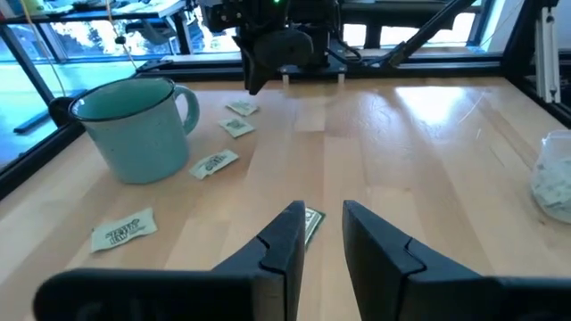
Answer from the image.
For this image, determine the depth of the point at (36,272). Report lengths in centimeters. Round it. 26 centimeters
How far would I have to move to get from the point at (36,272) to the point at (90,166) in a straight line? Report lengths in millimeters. 162 millimeters
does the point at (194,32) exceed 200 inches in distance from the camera No
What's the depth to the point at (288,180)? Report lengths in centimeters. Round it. 34 centimeters
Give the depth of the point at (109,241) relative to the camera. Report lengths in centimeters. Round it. 28 centimeters
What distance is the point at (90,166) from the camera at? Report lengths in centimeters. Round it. 38 centimeters
